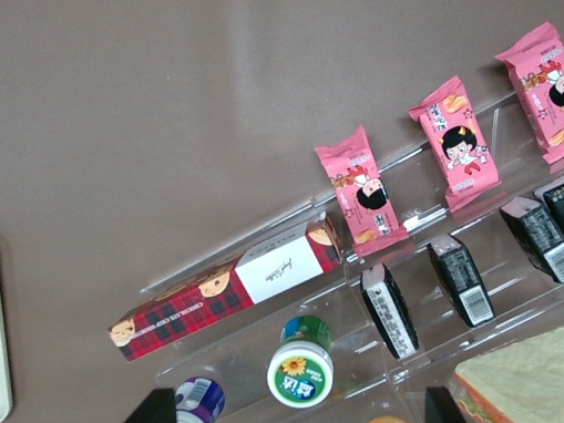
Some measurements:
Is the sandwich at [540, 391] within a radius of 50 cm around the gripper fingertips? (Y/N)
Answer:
Y
